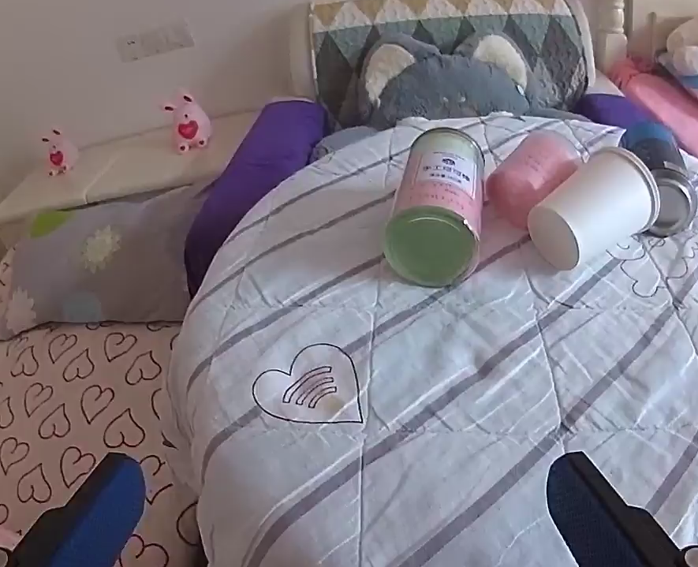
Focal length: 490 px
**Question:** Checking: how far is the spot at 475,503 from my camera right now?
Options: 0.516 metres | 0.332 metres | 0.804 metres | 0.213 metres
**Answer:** 0.213 metres

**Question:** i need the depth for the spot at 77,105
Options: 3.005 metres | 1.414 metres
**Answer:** 1.414 metres

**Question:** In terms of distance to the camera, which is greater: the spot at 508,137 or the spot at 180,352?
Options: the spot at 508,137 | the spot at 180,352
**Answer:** the spot at 508,137

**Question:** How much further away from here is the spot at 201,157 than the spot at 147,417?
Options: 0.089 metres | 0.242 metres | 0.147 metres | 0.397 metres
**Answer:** 0.397 metres

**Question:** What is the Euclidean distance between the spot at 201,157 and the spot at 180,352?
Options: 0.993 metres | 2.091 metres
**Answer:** 0.993 metres

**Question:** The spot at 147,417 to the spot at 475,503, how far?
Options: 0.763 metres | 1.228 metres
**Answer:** 0.763 metres

